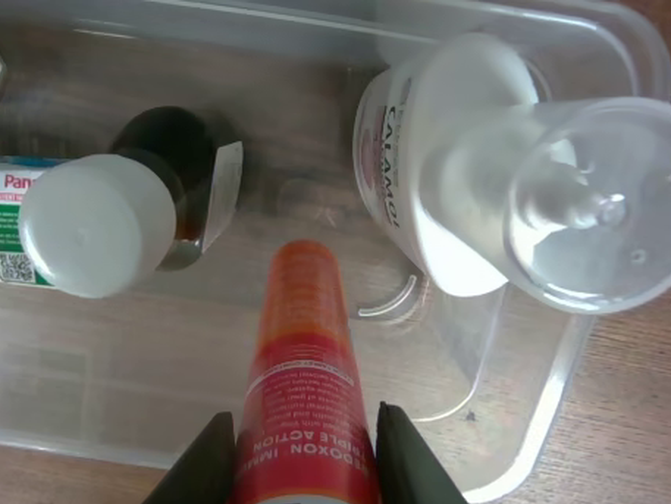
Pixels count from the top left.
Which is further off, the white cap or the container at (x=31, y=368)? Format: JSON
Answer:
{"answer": "container"}
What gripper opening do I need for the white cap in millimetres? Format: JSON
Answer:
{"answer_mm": 34}
